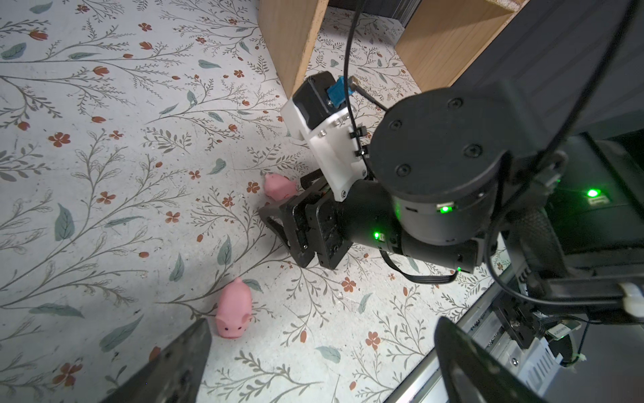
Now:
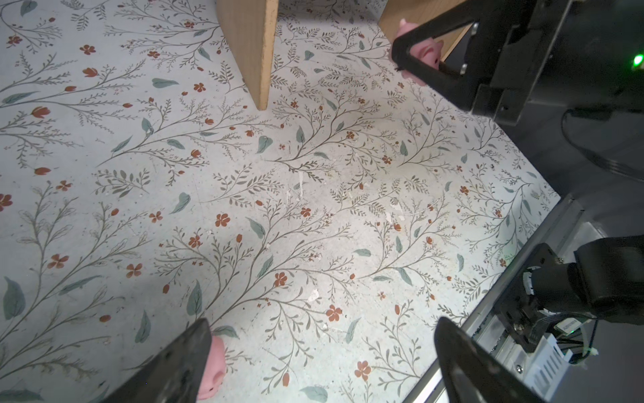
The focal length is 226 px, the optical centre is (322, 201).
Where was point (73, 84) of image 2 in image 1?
[130, 53]
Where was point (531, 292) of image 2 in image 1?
[526, 294]
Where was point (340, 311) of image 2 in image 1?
[354, 284]
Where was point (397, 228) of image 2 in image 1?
hidden
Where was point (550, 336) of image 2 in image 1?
[543, 338]
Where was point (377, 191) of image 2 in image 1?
hidden
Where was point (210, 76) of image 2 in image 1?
[249, 66]
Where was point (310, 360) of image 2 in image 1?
[325, 323]
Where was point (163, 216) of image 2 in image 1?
[201, 175]
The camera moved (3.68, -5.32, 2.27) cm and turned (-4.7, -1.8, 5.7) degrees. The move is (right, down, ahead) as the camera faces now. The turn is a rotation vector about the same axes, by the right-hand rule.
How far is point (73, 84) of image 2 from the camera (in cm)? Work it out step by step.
Match in image 1: (130, 53)
Lens distortion: small, but non-square pixels can throw off triangulation
Depth ≈ 28.2 cm
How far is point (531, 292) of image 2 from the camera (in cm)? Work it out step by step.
Match in image 1: (526, 294)
Lens distortion: small
Without the rotation = (526, 294) rotated by (4.7, 1.8, -5.7) degrees = (541, 255)
Disparity in y = 255 - 292 = -37 px
Pixels from centre = 255 - 201 = 54 px
Depth = (focal length * move down - pixels from centre * move ahead) / disparity = (226 * (-5.32) - 54 * 2.27) / (-37) = (-1202.32 - 122.58) / (-37) = -1324.9 / (-37) = 35.8 cm
